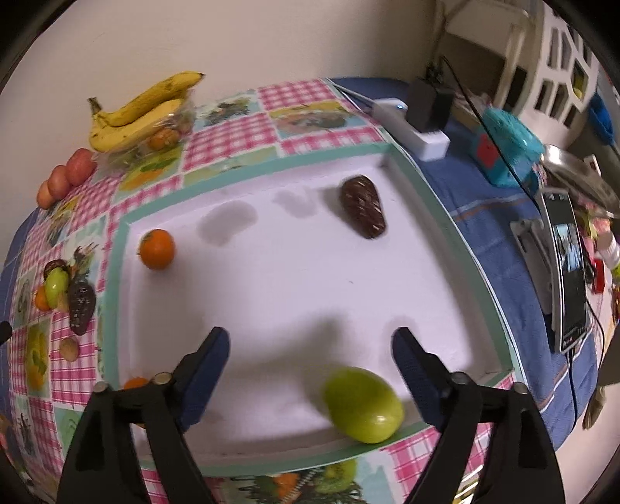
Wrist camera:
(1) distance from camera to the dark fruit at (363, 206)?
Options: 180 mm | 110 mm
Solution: 180 mm
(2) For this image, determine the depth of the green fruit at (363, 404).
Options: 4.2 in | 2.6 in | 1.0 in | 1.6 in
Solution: 4.2 in
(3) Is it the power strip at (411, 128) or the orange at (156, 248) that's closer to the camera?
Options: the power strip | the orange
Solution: the orange
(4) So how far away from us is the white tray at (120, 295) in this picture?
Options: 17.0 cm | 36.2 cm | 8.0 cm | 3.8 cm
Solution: 17.0 cm
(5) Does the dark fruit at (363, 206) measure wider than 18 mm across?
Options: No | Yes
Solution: Yes
